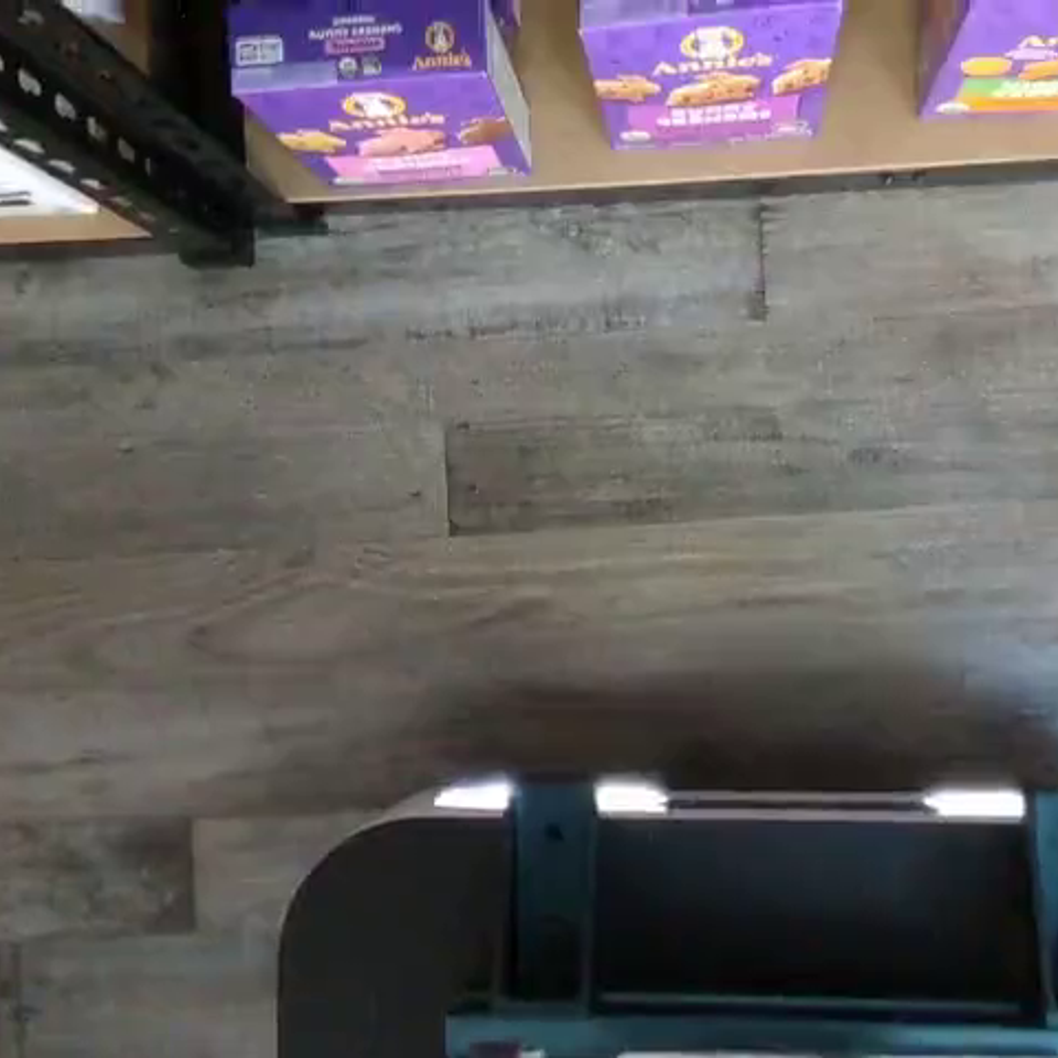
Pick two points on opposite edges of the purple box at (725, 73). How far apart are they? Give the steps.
Actual span ≈ 13.9 cm
Opposite edges: (591, 73), (827, 73)
Span in pixels = 827 − 591 = 236 px
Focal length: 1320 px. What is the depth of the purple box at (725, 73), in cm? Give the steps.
Distance from the camera = focal length × actual span ÷ span in pixels = 1320 × 13.9 ÷ 236 = 77.7 cm
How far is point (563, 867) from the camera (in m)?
0.607
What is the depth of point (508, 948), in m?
0.603
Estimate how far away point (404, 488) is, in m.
0.974
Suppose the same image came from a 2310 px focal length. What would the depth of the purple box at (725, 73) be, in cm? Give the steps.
Distance from the camera = focal length × actual span ÷ span in pixels = 2310 × 13.9 ÷ 236 = 136.1 cm
